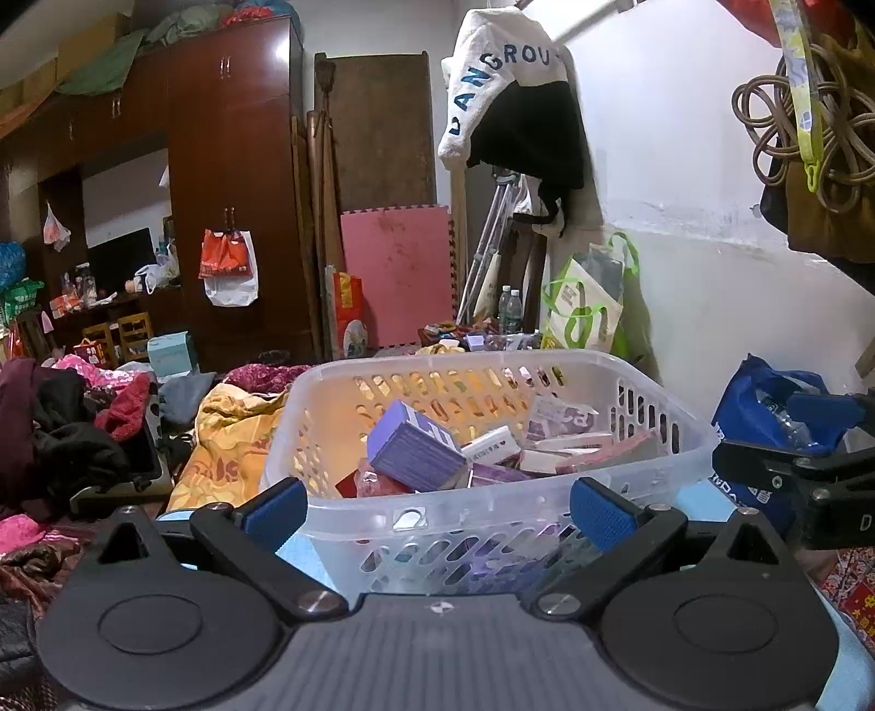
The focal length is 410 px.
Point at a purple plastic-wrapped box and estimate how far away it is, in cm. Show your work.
Location: (408, 448)
Endpoints: (375, 426), (452, 476)
Size in the image = sqrt((452 - 375)**2 + (476 - 426)**2) = 92 px
Actual size ~ 6.3 cm
Depth = focal length * actual size / size in the image = 410 * 6.3 / 92 = 28.1 cm
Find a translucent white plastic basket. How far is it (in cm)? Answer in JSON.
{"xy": [502, 536], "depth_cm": 21.9}
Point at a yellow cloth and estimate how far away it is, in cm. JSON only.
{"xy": [235, 423], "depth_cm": 102.1}
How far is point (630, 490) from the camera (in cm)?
20.0
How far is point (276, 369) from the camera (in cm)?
118.5
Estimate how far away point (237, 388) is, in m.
1.145
